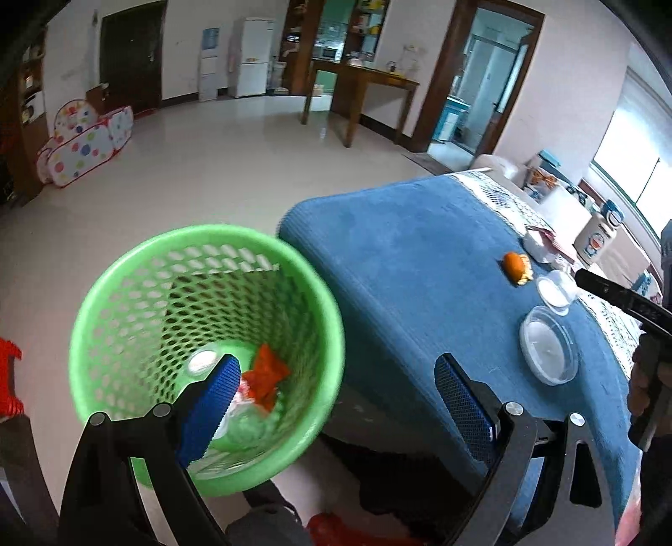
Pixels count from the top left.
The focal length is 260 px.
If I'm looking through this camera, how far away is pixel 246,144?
1.88 m.
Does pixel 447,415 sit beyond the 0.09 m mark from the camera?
Yes.
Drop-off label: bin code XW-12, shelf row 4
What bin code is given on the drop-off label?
The bin code is XW-12.
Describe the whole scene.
A living area with a pale, shiny floor has a green perforated basket holding a few discarded-looking items, next to a surface covered in blue cloth with an orange fruit-like object and clear plastic containers on it. In the background are a wooden table, a white fridge, a water dispenser, a polka-dot enclosure and an open doorway.
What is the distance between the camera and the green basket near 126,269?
0.21 m.
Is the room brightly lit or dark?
Brightly lit
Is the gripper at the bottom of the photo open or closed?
Open
